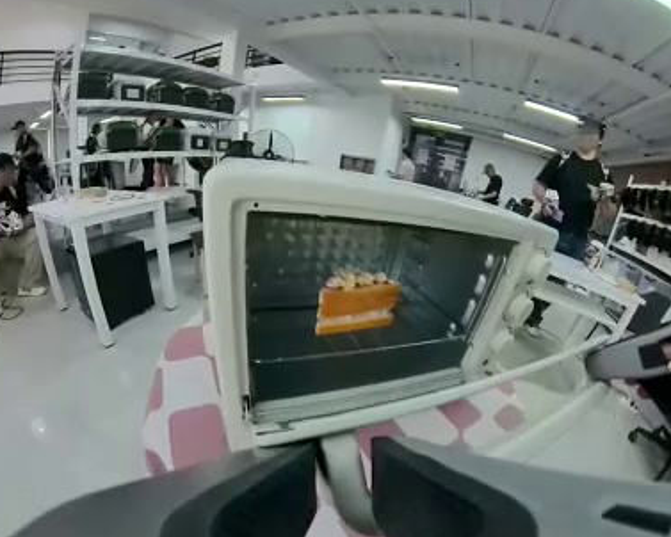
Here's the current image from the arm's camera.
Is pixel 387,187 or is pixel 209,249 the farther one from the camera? pixel 387,187
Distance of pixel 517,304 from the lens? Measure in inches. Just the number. 12.7
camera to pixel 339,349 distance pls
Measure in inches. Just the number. 12.0
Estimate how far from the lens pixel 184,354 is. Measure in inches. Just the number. 14.0
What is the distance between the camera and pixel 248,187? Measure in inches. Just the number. 6.6
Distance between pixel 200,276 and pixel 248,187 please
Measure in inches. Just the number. 90.5
